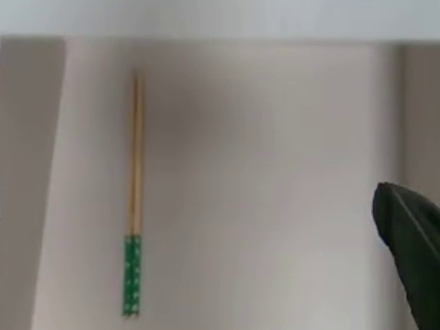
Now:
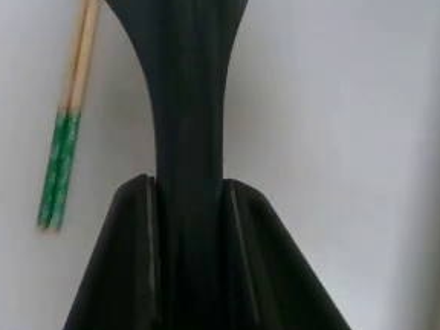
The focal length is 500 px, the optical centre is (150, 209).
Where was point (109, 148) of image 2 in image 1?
[163, 256]
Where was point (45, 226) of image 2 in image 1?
[128, 315]
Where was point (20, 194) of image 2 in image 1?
[108, 295]
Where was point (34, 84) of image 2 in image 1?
[107, 220]
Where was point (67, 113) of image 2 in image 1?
[132, 238]
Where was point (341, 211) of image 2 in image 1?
[327, 275]
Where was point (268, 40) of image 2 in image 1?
[257, 167]
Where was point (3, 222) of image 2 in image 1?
[100, 315]
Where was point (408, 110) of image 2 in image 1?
[361, 200]
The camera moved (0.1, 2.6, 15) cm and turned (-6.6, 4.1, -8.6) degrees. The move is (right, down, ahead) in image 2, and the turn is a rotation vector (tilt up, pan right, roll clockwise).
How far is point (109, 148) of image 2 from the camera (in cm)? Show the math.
Same point in image 1: (163, 256)
Lens distortion: small
With the camera's turn undone = (163, 256) rotated by (6.6, -4.1, 8.6) degrees = (124, 197)
Shift in y = 197 − 148 = 49 px
Pixels from centre = 197 − 209 = -12 px
Depth = (focal length × move down − pixels from centre × move ahead) / shift = (500 × 2.6 − (-12) × 15) / 49 = (1300 − (-180)) / 49 = 1480 / 49 = 30.2 cm
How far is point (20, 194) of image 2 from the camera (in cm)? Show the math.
Same point in image 1: (108, 295)
Lens distortion: small
With the camera's turn undone = (108, 295) rotated by (6.6, -4.1, 8.6) degrees = (64, 227)
Shift in x = 64 − 20 = 44 px
Pixels from centre = 64 − 150 = -86 px
Depth = (focal length × move right − pixels from centre × move ahead) / shift = (500 × 0.1 − (-86) × 15) / 44 = (50 − (-1290)) / 44 = 1340 / 44 = 30.5 cm
